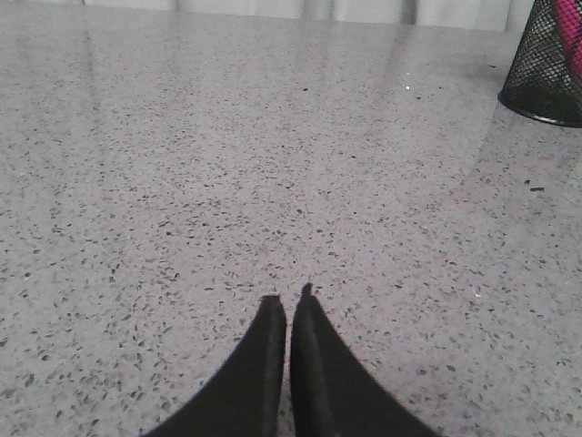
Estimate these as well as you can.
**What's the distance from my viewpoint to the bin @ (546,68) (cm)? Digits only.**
34.9

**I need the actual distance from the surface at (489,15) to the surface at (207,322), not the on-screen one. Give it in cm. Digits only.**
60.7

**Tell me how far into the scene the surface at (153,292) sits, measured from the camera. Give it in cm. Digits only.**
18.0

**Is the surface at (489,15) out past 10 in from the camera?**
yes

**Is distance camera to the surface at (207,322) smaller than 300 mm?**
yes

